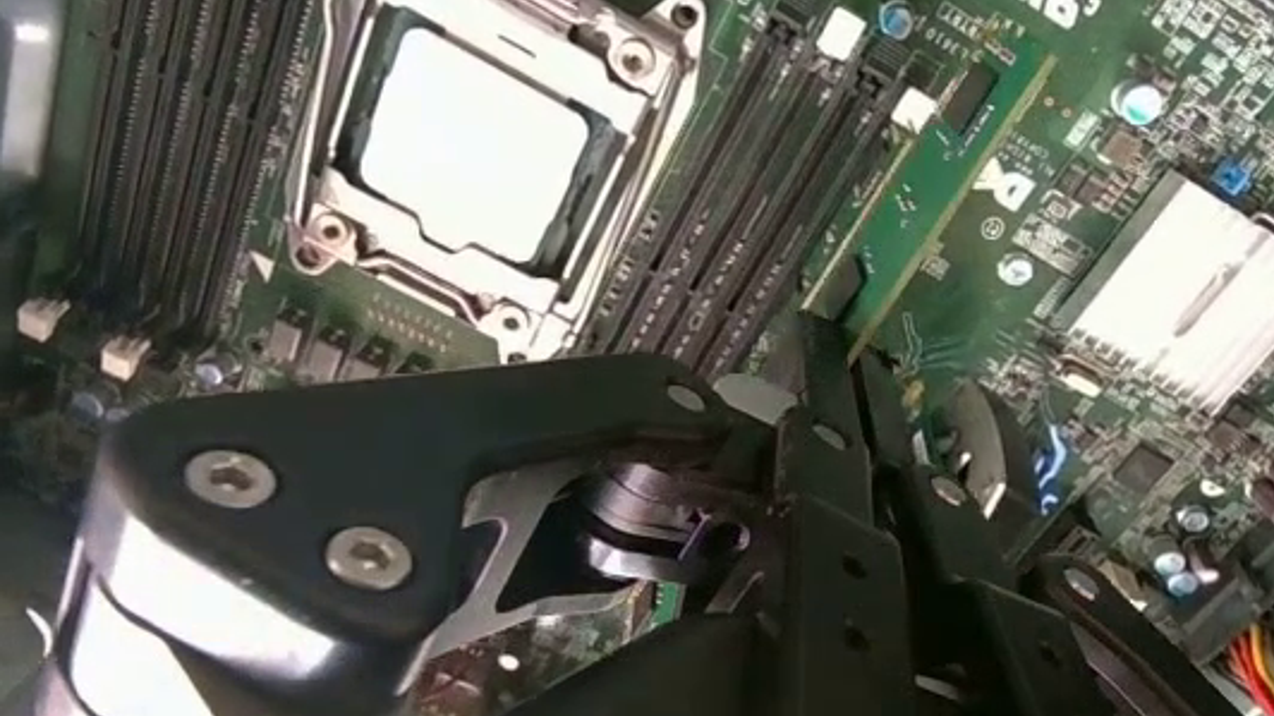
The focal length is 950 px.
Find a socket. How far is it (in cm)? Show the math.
Pixel: (477, 132)
Edges: (317, 74), (650, 196)
Size in the image = sqrt((650 - 317)**2 + (196 - 74)**2) = 355 px
Actual size ~ 7.6 cm
Depth = focal length * actual size / size in the image = 950 * 7.6 / 355 = 20.3 cm
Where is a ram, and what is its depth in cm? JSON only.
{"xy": [925, 180], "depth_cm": 16.7}
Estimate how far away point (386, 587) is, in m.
0.07
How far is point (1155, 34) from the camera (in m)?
0.20
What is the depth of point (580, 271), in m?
0.23
